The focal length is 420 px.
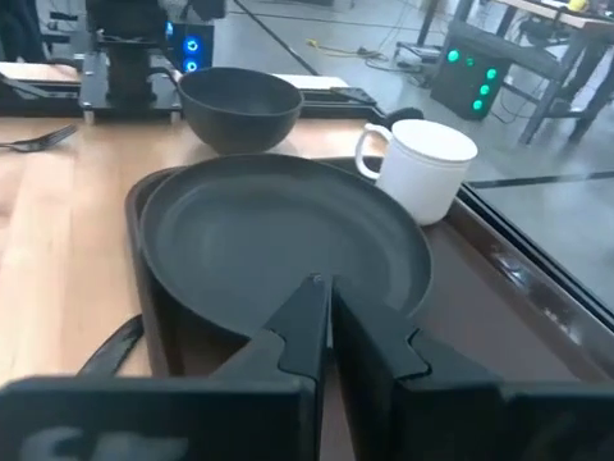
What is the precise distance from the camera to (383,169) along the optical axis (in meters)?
0.449

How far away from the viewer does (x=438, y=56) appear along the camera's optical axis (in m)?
3.388

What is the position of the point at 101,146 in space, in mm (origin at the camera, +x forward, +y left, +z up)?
(466, 237, 97)

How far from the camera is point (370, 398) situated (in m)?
0.075

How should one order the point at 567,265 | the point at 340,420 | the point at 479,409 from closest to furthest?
the point at 479,409 → the point at 340,420 → the point at 567,265

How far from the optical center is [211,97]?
1.720 feet

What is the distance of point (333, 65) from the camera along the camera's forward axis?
136.87 inches

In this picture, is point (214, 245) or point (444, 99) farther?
point (444, 99)

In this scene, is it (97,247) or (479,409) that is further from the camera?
(97,247)

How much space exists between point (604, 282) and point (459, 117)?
1693mm

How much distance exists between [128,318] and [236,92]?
0.346 meters

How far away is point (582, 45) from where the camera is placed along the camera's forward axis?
102.48 inches

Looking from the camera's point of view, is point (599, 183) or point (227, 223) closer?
point (227, 223)

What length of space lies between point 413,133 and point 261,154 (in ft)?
0.528

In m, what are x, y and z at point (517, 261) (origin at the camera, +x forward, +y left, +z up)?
(0.422, -0.209, -0.031)

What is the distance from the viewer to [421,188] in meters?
0.423

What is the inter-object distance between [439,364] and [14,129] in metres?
0.549

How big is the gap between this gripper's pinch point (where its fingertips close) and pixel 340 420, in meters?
0.191

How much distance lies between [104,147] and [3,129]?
0.116 metres

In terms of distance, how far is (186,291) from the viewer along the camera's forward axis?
1.068 ft

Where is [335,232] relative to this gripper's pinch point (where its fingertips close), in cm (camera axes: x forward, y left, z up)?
(31.6, -2.3, 1.6)

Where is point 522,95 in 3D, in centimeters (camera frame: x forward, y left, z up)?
(307.2, -156.3, 98.2)

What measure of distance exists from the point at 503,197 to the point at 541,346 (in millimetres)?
2094

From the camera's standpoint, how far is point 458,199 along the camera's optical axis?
0.484 metres

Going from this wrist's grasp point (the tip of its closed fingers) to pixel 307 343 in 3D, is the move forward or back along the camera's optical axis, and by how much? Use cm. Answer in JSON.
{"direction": "back", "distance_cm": 4.1}

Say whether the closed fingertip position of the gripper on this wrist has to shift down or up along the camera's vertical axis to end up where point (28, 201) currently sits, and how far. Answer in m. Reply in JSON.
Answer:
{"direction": "up", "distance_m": 0.045}

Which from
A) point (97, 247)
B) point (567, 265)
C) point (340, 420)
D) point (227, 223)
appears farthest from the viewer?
point (567, 265)
